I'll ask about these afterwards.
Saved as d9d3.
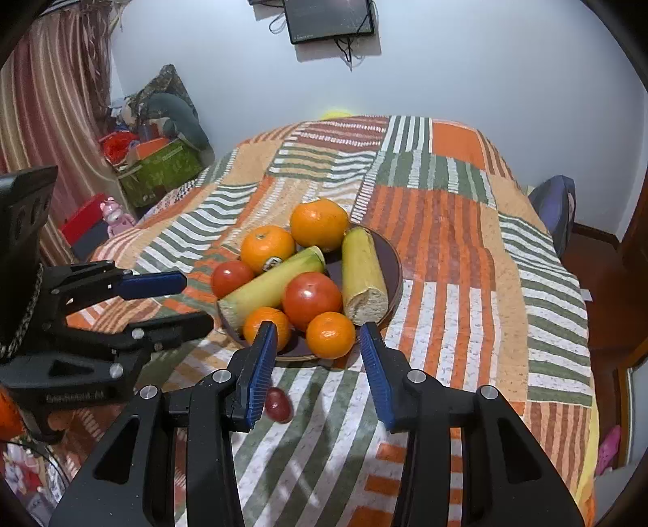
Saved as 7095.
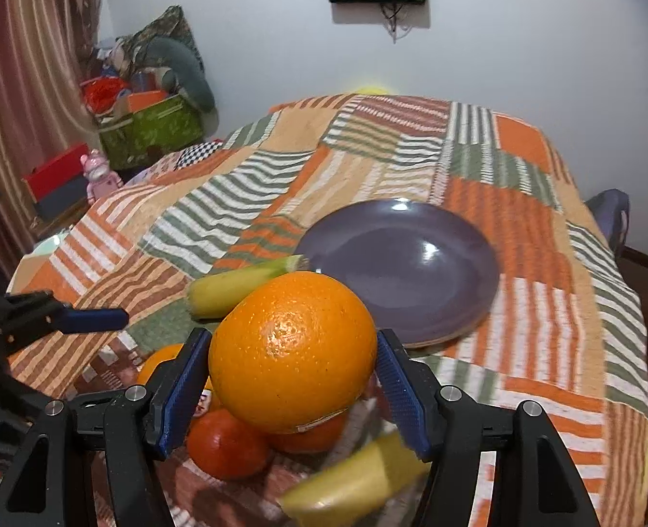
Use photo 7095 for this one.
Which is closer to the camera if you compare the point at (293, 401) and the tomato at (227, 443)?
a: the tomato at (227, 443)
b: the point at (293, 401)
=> b
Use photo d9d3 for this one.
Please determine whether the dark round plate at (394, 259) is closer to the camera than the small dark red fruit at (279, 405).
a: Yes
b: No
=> b
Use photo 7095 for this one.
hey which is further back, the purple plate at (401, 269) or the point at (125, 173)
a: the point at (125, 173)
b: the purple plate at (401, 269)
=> a
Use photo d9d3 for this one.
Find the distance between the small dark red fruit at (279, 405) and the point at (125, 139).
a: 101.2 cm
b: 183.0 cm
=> b
